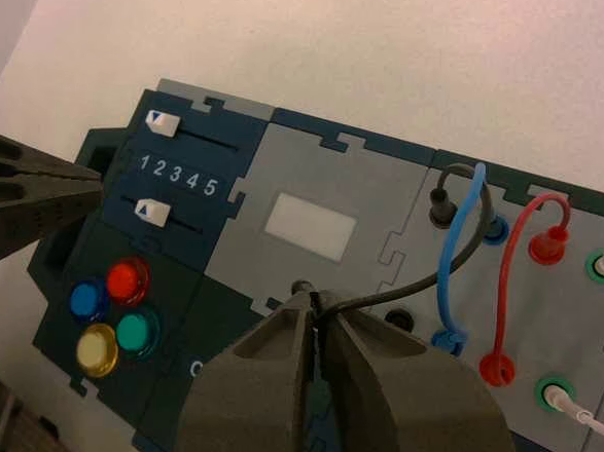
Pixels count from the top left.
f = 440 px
> I'm checking: the spot at (74,137) further than 210 mm from the camera? (Y/N)
Y
> Along the viewing direction, how far away is the spot at (459,427)? Reply in plain English.
Roughly 70 mm from the viewpoint.
> How far into the scene is the spot at (162,173), counting from the camera? Reply in plain English.
That's 288 mm.
> Which of the spot at (122,425) and the spot at (465,175) is at the greater distance from the camera? Reply in plain English.
The spot at (122,425) is farther.
